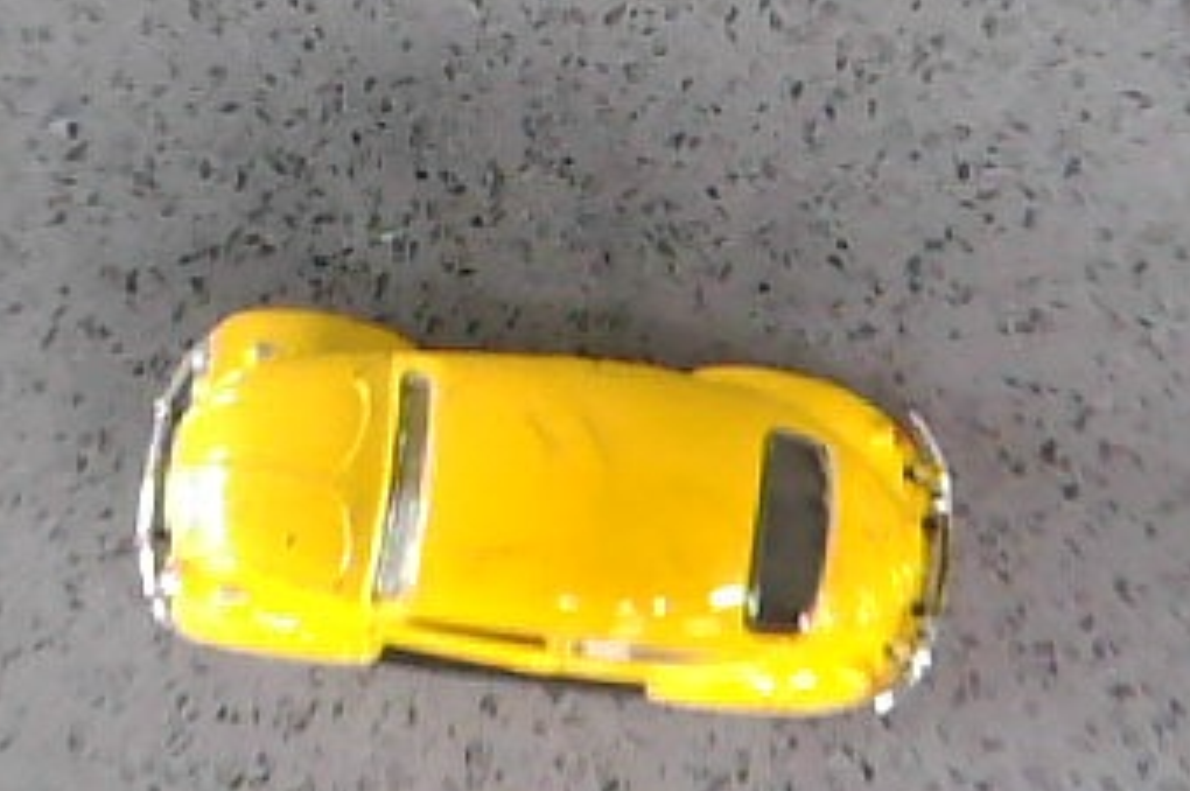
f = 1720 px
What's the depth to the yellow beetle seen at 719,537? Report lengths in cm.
The camera is 22.0 cm from the yellow beetle seen at 719,537.
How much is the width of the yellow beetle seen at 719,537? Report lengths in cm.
4.2 cm, roughly.
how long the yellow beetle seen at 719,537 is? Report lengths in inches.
Somewhere around 4.4 in.
